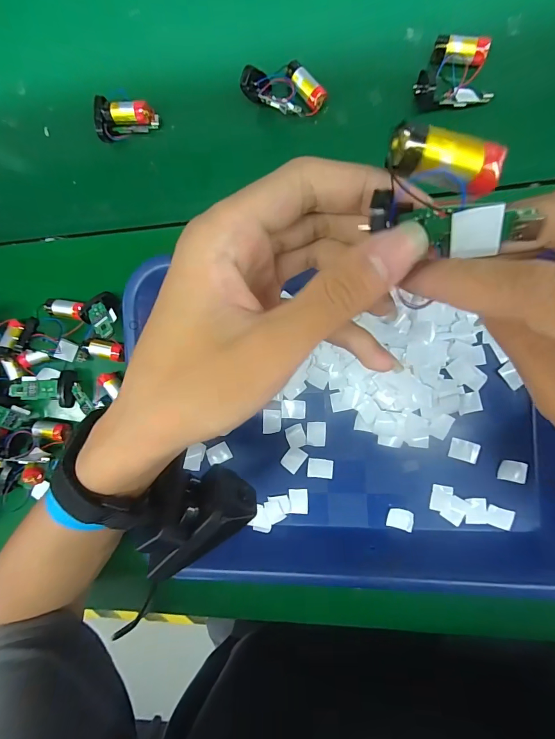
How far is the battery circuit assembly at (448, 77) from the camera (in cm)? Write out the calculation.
Edges: (412, 93), (493, 93)
Real span ≈ 6.0 cm
Apparent span = 493 − 412 = 81 px
Focal length ≈ 360 px
Depth = focal length × real span / apparent span = 360 × 6.0 / 81 = 26.7 cm
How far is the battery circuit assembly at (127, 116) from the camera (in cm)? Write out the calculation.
Edges: (93, 119), (160, 119)
Real span ≈ 5.7 cm
Apparent span = 160 − 93 = 67 px
Depth = focal length × real span / apparent span = 360 × 5.7 / 67 = 30.6 cm
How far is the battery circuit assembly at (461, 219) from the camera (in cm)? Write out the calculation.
Edges: (368, 219), (541, 218)
Real span ≈ 5.9 cm
Apparent span = √((541 − 368)² + (219 − 218)²) = 173 px
Depth = focal length × real span / apparent span = 360 × 5.9 / 173 = 12.3 cm
